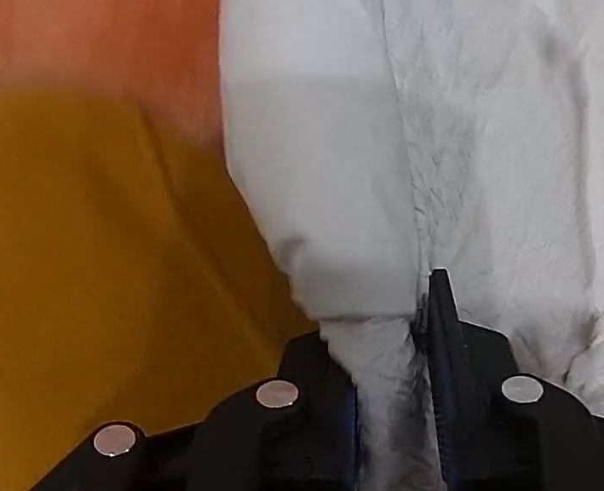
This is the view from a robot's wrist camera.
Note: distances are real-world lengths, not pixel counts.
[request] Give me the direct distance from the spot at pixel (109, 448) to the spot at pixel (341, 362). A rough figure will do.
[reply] 46 mm
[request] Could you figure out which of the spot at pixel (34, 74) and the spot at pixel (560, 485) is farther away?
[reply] The spot at pixel (34, 74) is farther.
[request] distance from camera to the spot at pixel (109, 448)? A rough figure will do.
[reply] Estimated at 77 mm.
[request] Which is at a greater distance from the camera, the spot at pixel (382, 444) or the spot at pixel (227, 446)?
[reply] The spot at pixel (382, 444).
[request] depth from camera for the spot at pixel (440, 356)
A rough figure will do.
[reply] It's 95 mm away.
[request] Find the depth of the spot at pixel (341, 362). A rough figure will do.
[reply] Its depth is about 99 mm.
